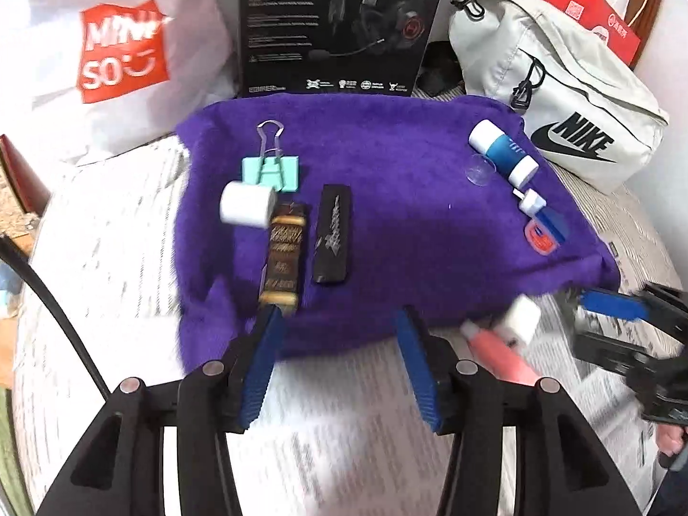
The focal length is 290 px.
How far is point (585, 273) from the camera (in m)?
0.18
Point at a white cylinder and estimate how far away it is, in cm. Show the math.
Position in the image: (247, 204)
Endpoints: (243, 226), (250, 185)
Size in pixels = sqrt((250 - 243)**2 + (226 - 185)**2) = 42 px
Real size ~ 2.8 cm
Distance from the camera = focal length * real size / size in pixels = 290 * 2.8 / 42 = 19.3 cm
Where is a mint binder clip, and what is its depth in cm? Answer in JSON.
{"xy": [272, 171], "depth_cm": 21.2}
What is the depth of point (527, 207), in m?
0.23
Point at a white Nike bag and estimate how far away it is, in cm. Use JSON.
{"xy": [568, 97], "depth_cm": 23.6}
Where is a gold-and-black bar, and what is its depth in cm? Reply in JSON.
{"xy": [284, 259], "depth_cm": 17.7}
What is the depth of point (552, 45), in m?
0.21
